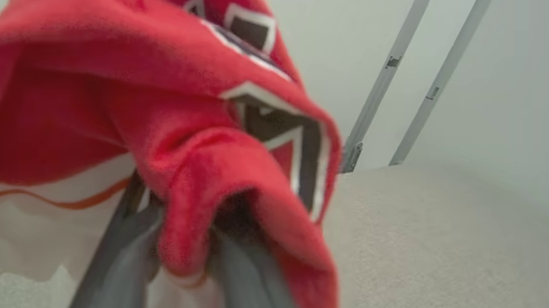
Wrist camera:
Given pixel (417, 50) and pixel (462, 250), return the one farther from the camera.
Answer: pixel (417, 50)
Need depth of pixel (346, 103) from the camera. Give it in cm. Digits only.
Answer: 117.6
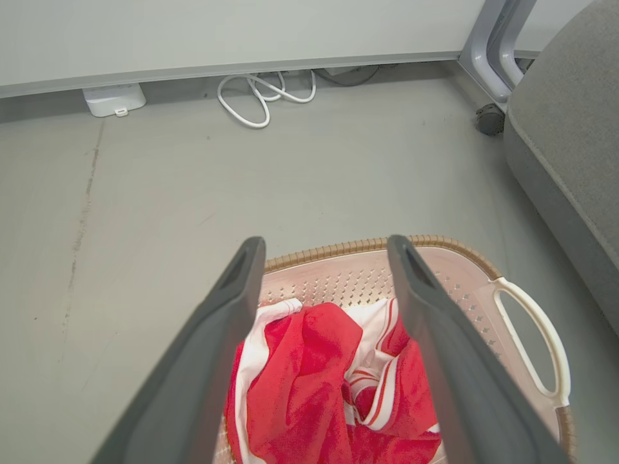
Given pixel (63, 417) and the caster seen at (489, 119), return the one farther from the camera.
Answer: caster seen at (489, 119)
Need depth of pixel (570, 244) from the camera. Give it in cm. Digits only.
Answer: 41.6
